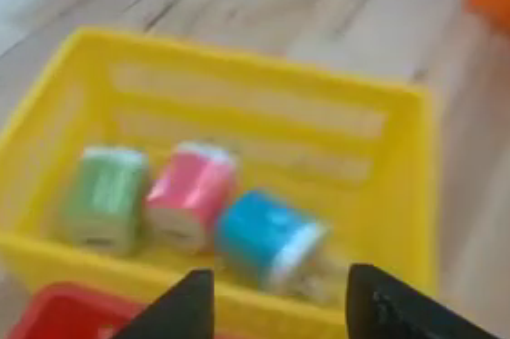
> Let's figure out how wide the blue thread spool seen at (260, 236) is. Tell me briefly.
3.6 centimetres or so.
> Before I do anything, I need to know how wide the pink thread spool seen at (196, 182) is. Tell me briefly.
2.8 centimetres wide.
